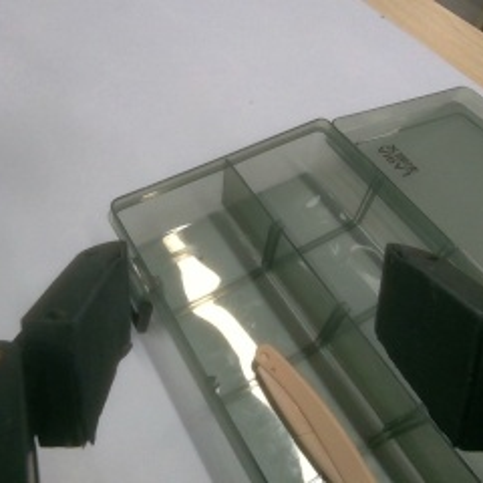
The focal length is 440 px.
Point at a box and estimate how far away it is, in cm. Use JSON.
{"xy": [473, 202], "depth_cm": 26.2}
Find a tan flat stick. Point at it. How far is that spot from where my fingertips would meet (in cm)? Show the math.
Where the fingertips would meet: at (249, 267), depth ≈ 11.2 cm
Tan flat stick: at (310, 413), depth ≈ 18.5 cm
Forward = object depth - fingertip depth = 18.5 - 11.2 = 7.3 cm
Right of the fingertips ≈ 3.2 cm
Down from the fingertips ≈ 6.6 cm
Distance = √(forward² + right² + down²) = √(7.3² + 3.2² + 6.6²) = 10.3 cm
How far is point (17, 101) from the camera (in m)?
0.306
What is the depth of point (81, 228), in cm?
24.9
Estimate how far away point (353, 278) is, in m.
0.233
